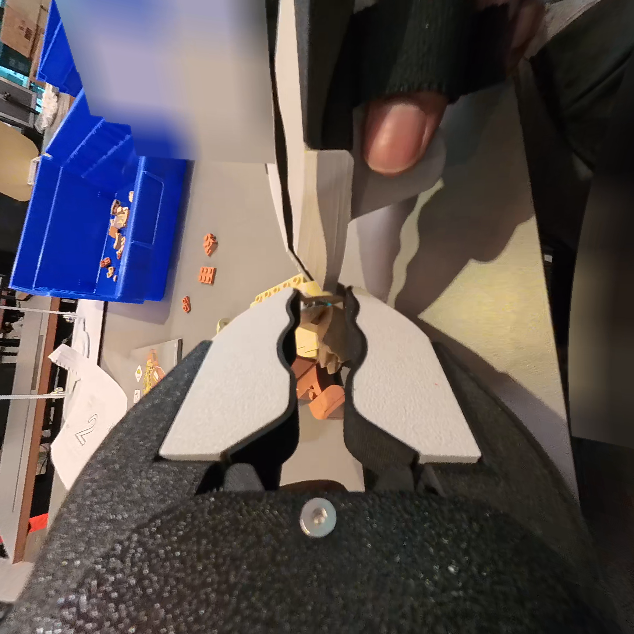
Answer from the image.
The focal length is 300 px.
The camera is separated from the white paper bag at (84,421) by 44.6 cm.
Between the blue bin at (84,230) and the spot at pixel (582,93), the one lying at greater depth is the blue bin at (84,230).
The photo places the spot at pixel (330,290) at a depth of 12.9 cm.
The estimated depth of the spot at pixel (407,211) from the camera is 17.0 cm.
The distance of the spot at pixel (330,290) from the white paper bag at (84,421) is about 50.0 cm.
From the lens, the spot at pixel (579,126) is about 25.2 cm away.
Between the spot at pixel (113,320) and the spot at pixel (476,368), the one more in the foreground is the spot at pixel (476,368).
